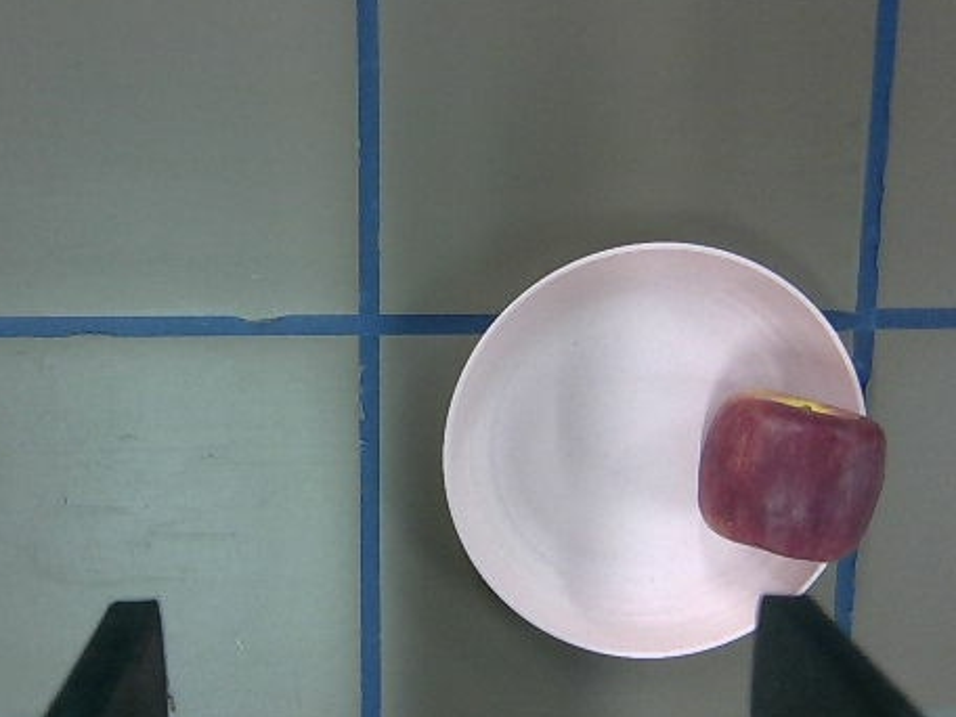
Compared with the fingertips, the plate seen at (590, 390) sits off to the side by 79 mm to the right.
The Euclidean distance from the gripper fingertips to the apple is 292 mm.
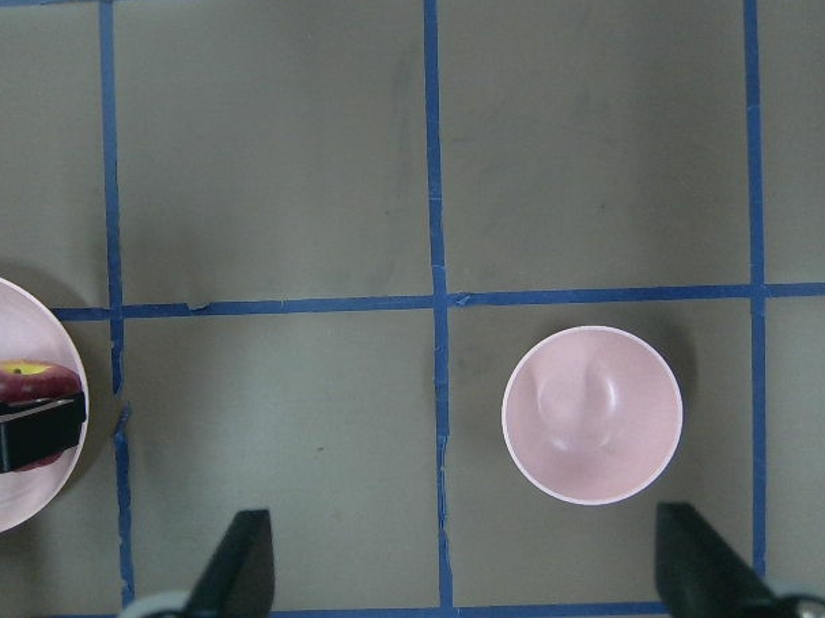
Compared with the fingertips, the plate seen at (16, 326) sits off to the side by 309 mm to the left.
The Euclidean distance from the gripper fingertips to the apple seen at (10, 380) is 367 mm.
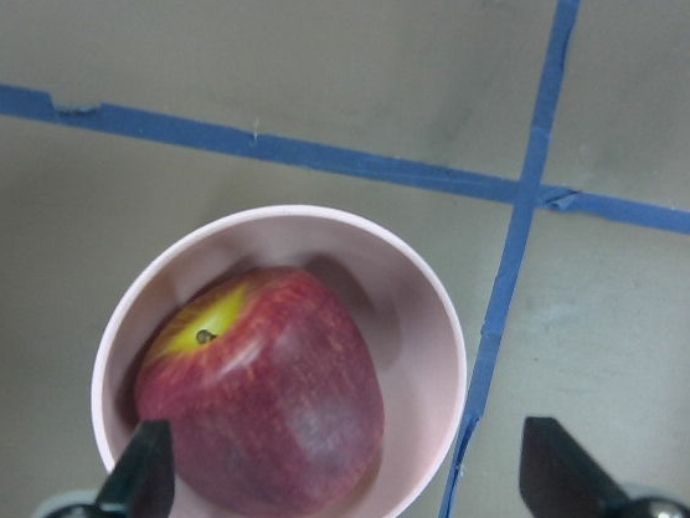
Compared with the fingertips, the apple sits off to the side by 25 mm to the left.
